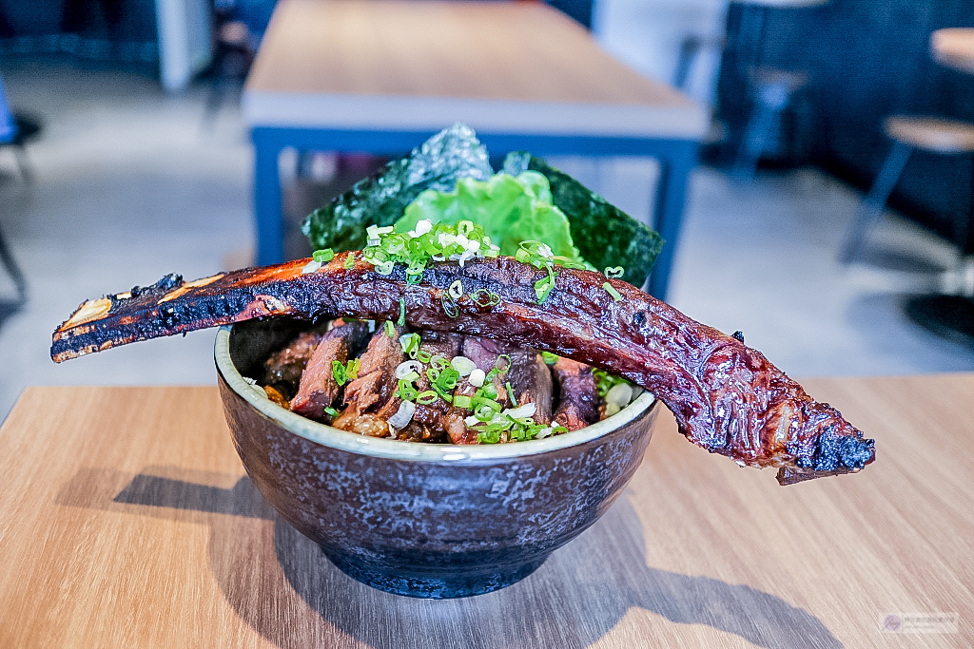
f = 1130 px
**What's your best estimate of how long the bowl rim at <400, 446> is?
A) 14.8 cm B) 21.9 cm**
A) 14.8 cm

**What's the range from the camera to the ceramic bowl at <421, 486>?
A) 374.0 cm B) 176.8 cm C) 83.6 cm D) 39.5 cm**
D) 39.5 cm

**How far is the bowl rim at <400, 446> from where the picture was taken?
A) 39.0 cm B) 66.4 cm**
A) 39.0 cm

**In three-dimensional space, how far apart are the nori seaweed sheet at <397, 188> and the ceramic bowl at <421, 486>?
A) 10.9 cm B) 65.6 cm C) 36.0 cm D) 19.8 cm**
D) 19.8 cm

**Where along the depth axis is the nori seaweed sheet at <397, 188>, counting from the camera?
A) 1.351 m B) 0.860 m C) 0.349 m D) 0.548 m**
D) 0.548 m

